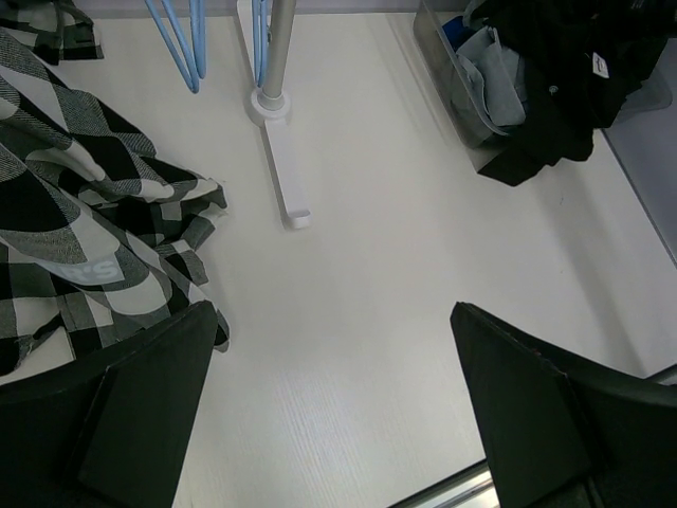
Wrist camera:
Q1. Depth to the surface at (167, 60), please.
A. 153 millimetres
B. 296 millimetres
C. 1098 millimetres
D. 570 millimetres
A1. D

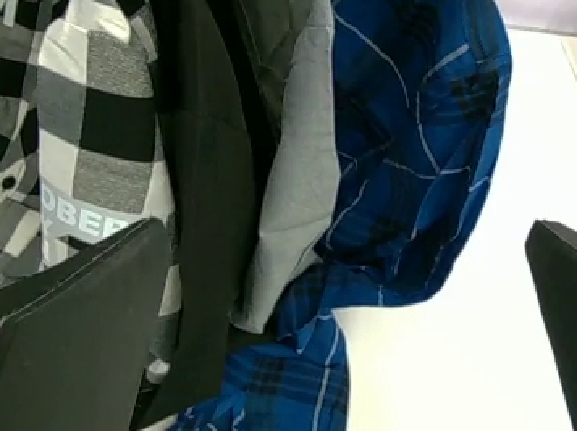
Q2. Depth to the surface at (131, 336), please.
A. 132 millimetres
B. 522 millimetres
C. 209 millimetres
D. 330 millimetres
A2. A

